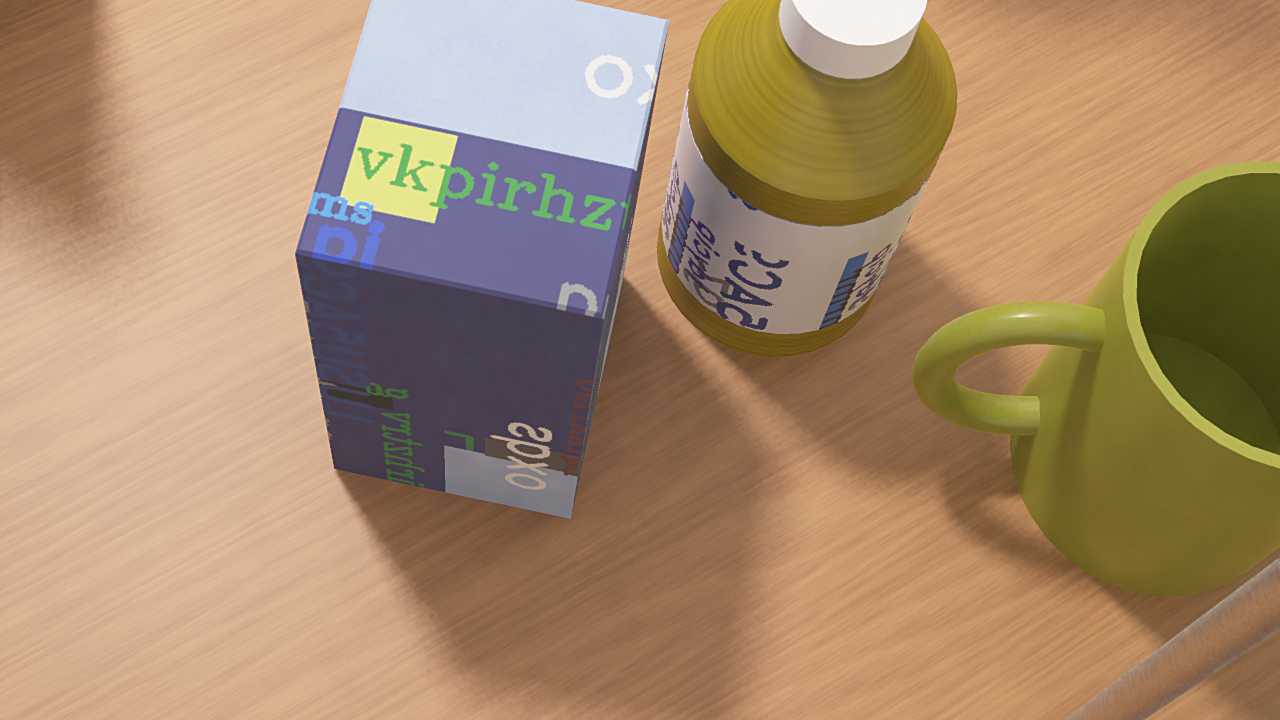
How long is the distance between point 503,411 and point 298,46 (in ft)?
0.528

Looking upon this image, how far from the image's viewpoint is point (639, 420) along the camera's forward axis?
48.5 centimetres

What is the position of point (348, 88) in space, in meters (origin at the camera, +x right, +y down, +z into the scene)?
(-0.059, -0.055, 0.376)

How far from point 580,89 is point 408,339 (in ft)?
0.208

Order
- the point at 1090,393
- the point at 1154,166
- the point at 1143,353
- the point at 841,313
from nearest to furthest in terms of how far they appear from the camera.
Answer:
1. the point at 1143,353
2. the point at 1090,393
3. the point at 841,313
4. the point at 1154,166

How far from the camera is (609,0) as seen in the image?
53.7 cm

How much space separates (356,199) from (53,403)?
0.487 ft

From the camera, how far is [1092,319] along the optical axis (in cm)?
41.7

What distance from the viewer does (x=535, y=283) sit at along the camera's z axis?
36.2 centimetres

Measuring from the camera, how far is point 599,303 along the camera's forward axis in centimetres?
36.1

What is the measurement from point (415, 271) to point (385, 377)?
0.054 meters

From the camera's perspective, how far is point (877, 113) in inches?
16.02

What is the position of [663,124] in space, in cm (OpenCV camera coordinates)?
(0.7, -6.7, 52.2)

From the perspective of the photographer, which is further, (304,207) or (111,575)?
(304,207)

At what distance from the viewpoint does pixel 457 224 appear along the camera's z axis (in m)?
0.365

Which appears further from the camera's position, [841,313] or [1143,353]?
[841,313]

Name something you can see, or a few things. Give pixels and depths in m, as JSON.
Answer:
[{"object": "mug", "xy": [1116, 408], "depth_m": 0.419}]

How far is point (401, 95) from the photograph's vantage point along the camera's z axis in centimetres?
37.6
